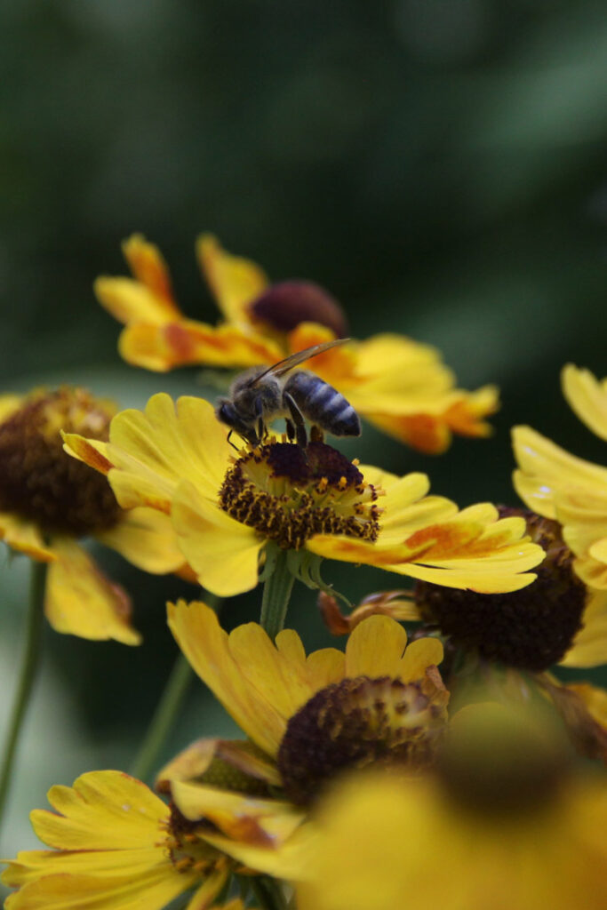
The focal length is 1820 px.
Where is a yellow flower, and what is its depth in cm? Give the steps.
Pixel: (294, 503)
Edge pixels: (68, 449), (538, 562)
Span in pixels = sqrt((538 - 68)^2 + (562 - 449)^2) = 483 px
True span ≈ 4.1 cm
Distance = focal length * true span / span in pixels = 1820 * 4.1 / 483 = 15.4 cm
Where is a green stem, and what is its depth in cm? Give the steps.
Pixel: (166, 710)
Edge pixels: (139, 779), (214, 595)
Span in pixels = sqrt((214 - 139)^2 + (779 - 595)^2) = 199 px
True span ≈ 2.0 cm
Distance = focal length * true span / span in pixels = 1820 * 2.0 / 199 = 18.3 cm
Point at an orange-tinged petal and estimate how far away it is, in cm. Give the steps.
Pixel: (225, 674)
Edge pixels: (176, 604), (275, 752)
Span in pixels = sqrt((275 - 176)^2 + (752 - 604)^2) = 178 px
True span ≈ 1.3 cm
Distance = focal length * true span / span in pixels = 1820 * 1.3 / 178 = 13.3 cm
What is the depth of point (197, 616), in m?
0.135
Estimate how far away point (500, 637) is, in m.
0.159
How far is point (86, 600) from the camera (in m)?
0.189
